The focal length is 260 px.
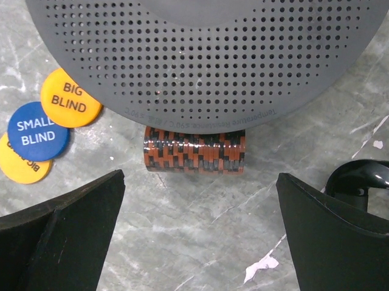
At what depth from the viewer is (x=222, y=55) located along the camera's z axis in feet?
0.443

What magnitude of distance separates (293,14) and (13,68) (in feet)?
0.725

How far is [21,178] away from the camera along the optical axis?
0.230 metres

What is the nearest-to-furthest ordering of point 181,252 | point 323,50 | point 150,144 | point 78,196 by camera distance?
point 78,196 < point 323,50 < point 150,144 < point 181,252

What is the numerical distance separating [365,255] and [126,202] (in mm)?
190

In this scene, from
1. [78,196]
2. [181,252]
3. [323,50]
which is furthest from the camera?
[181,252]

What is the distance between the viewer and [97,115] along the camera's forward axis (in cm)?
21.6

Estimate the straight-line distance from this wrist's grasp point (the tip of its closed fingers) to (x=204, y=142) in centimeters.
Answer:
2.9

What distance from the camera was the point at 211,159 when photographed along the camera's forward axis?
17.0 cm

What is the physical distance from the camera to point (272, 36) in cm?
13.1

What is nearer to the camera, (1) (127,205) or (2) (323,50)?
(2) (323,50)

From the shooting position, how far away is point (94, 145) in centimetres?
22.2

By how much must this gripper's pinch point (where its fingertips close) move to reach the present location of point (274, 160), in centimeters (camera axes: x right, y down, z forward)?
(5.9, -0.6, 5.3)

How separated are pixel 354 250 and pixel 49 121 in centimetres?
22.5

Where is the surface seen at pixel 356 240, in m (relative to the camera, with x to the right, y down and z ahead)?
(0.043, 0.025, 0.067)

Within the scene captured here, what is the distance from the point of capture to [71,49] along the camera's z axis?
145mm

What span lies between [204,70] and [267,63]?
3.2 cm

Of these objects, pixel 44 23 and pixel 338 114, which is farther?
pixel 338 114

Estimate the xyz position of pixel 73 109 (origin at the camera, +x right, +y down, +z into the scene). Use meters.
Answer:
(-0.096, -0.028, 0.213)

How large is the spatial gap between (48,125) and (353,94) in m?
0.240

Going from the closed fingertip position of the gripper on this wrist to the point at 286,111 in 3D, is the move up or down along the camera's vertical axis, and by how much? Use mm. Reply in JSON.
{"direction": "up", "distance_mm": 35}

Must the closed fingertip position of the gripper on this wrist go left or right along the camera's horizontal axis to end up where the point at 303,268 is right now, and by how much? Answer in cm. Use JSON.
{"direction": "right", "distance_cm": 4.2}

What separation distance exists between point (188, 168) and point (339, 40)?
0.375 ft

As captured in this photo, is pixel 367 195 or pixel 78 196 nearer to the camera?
pixel 78 196

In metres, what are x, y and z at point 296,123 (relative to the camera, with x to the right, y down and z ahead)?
(0.078, -0.017, 0.197)

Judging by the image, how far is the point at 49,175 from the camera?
23.0 cm

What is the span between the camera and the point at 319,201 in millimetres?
95
